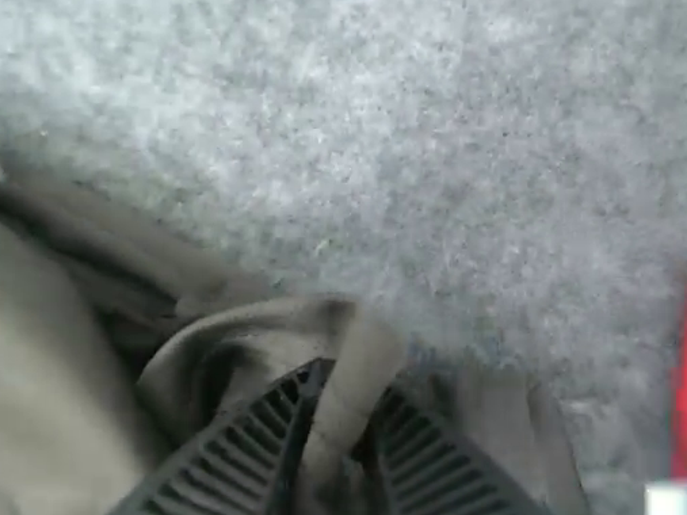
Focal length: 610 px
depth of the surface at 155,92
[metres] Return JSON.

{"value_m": 0.153}

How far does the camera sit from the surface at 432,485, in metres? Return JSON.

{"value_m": 0.092}

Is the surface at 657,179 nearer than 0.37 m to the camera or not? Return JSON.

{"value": true}

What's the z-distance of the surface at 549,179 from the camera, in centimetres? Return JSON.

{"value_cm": 15.6}

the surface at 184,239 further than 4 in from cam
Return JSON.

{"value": true}

